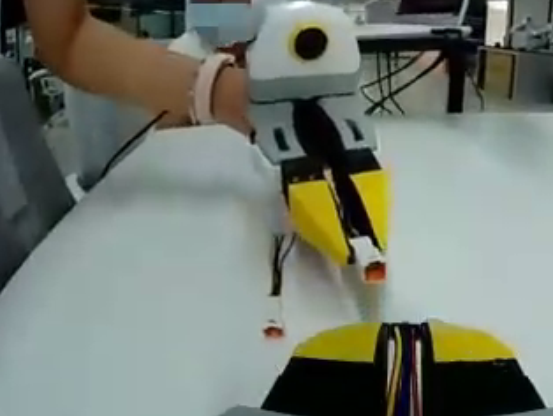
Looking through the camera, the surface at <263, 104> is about 255 millimeters away.
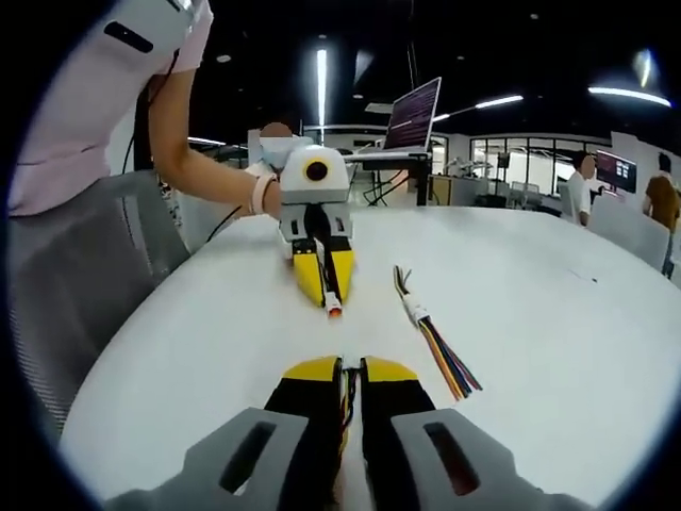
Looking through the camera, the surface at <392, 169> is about 599 millimeters away.
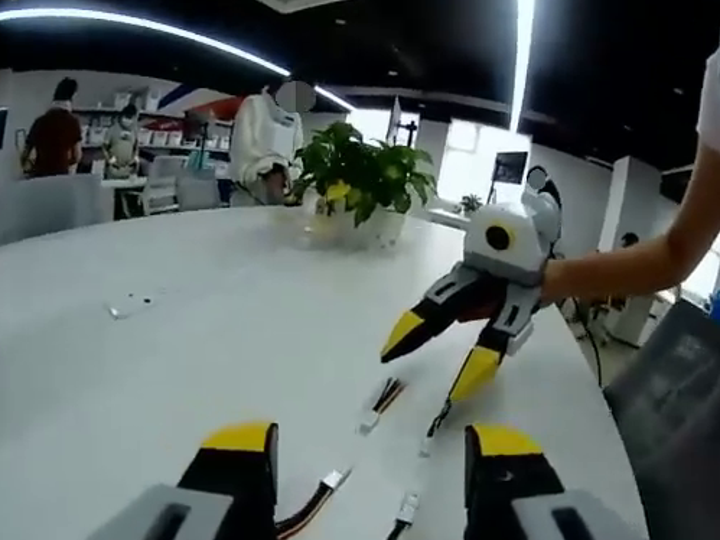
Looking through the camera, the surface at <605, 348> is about 2477 millimeters away.
